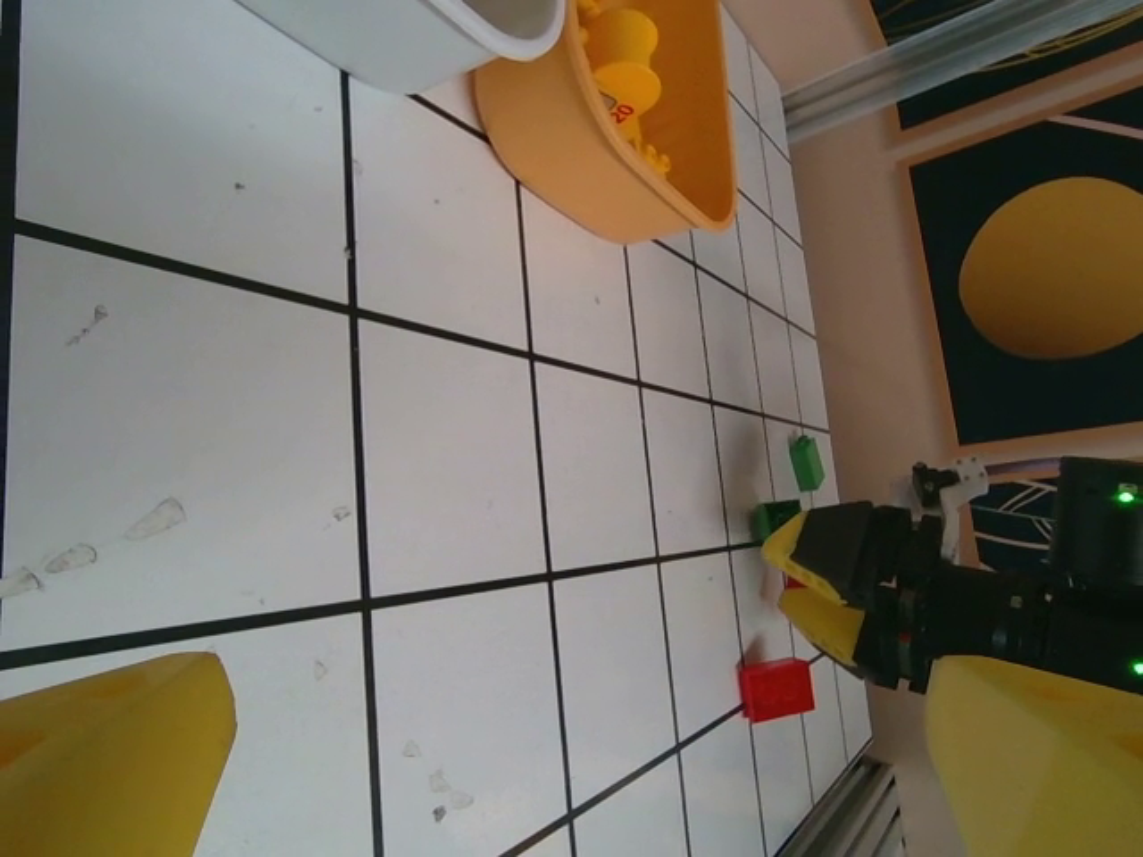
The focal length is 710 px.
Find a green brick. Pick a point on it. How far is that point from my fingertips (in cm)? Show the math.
Where the fingertips would meet: at (578, 689), depth ≈ 9.4 cm
Green brick: at (804, 450), depth ≈ 61.0 cm
Forward = object depth - fingertip depth = 61.0 - 9.4 = 51.6 cm
Right of the fingertips ≈ 20.3 cm
Down from the fingertips ≈ -1.8 cm
Distance = √(forward² + right² + down²) = √(51.6² + 20.3² + (-1.8)²) = 55.5 cm
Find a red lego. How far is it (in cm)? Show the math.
Location: (775, 688)
Edge pixels: (772, 660), (780, 717)
Apparent size = √((780 - 772)² + (717 - 660)²) = 58 px
Actual size ≈ 3.6 cm
Depth = focal length · actual size / apparent size = 710 · 3.6 / 58 = 44.1 cm
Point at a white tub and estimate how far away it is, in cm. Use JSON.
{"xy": [402, 45], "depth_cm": 23.7}
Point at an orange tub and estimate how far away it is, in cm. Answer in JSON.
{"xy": [554, 134], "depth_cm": 30.1}
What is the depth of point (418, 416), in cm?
26.3
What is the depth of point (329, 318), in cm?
23.7
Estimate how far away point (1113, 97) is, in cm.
66.1
